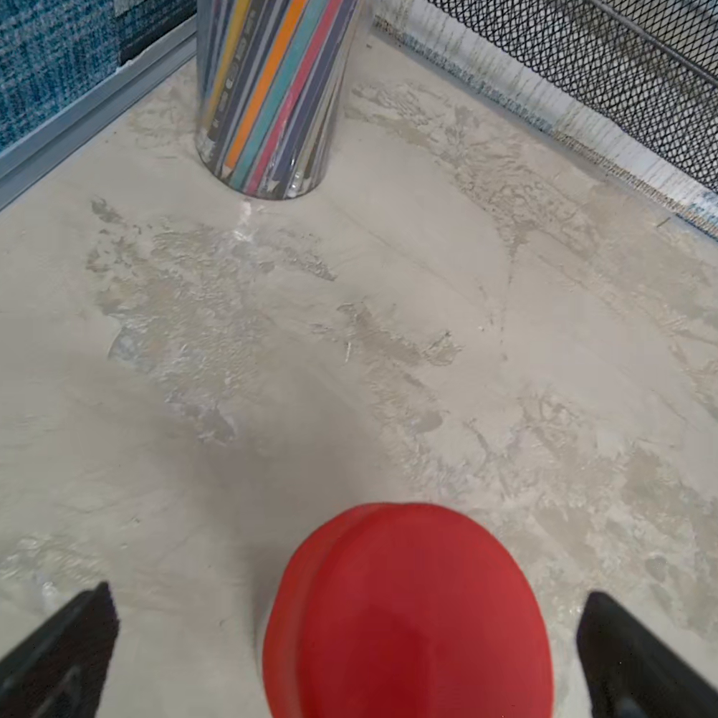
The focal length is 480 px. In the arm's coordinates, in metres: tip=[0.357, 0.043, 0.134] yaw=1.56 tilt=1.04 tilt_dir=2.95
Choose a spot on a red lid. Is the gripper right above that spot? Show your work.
Red lid: pixel (406, 643)
Spot straight below the gripper: (329, 621)
Offset right in the image ≈ 0.018 m
Offset up in the image ≈ -0.004 m
Image right, in the arm's axes = (cos(yaw), sin(yaw)) = (cos(1.56), sin(1.56)) = (0.011, 1.000)
Image up, in the arm's axes = (-sin(yaw), cos(yaw)) = (-1.000, 0.011)
Move = offset right × image right + offset up × image up = 0.018 × (0.011, 1.000) + (-0.004) × (-1.000, 0.011) = (0.004, 0.018) m
New position = tip + move = (0.357, 0.043) + (0.004, 0.018) = (0.361, 0.061) m
Length of the move = √(0.004² + 0.018²) = 0.018 m
Lined up (within 0.02 m)? 0.018 < 0.02, so yes
